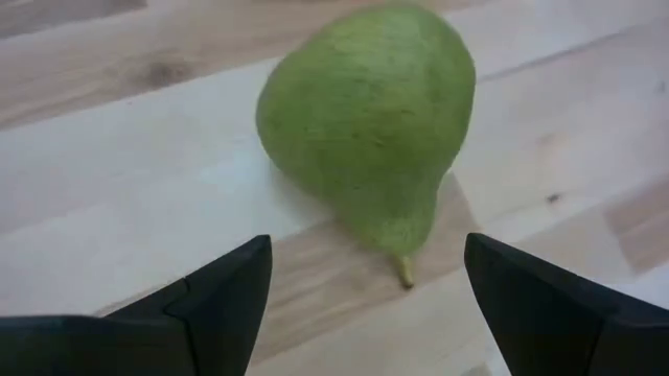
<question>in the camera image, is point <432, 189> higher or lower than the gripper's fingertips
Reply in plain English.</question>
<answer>In the camera image, point <432, 189> appears higher than the gripper's fingertips.</answer>
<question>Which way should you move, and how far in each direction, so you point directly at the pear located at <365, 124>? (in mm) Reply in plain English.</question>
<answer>Before approaching the pear located at <365, 124>, the arm must first move 1 millimeter to the left and 38 millimeters up.</answer>
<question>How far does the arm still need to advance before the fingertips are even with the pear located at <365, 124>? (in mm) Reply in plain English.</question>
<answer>The gripper's remaining advance to be level with the pear located at <365, 124> is 13 millimeters.</answer>
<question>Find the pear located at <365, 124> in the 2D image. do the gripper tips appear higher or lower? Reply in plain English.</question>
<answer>In the 2D image, the gripper tips appear lower than the pear located at <365, 124>.</answer>
